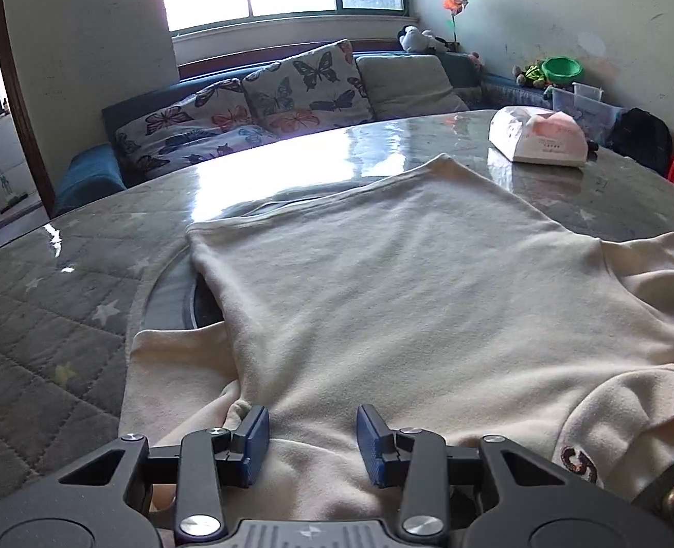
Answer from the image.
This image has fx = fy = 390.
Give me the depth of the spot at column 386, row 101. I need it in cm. 194.2 centimetres.
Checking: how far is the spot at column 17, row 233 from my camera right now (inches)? 85.8 inches.
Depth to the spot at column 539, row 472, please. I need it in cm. 7.3 centimetres.
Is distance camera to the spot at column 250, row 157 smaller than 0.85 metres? Yes.
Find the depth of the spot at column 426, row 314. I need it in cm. 22.2 centimetres.
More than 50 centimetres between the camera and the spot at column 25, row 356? No.
